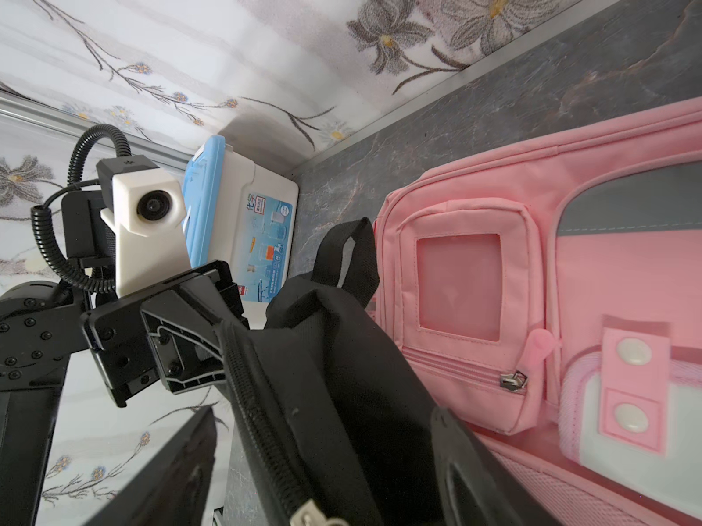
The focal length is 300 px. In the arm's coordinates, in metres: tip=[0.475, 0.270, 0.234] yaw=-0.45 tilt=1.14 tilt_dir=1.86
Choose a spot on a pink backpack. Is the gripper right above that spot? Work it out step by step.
Pink backpack: pixel (555, 298)
Going straight down, the gripper lands at: (544, 388)
Offset right in the picture ≈ 0.016 m
Offset up in the picture ≈ 0.051 m
Picture right, in the arm's axes = (cos(yaw), sin(yaw)) = (cos(-0.45), sin(-0.45)) = (0.900, -0.435)
Picture up, in the arm's axes = (-sin(yaw), cos(yaw)) = (0.435, 0.900)
Move = offset right · picture right + offset up · picture up = 0.016 · (0.900, -0.435) + 0.051 · (0.435, 0.900) = (0.037, 0.039) m
Goal = tip + move = (0.475, 0.270) + (0.037, 0.039) = (0.512, 0.309) m
Distance to move = √(0.037² + 0.039²) = 0.054 m
Lined up (within 0.02 m)? 0.054 ≥ 0.02, so no
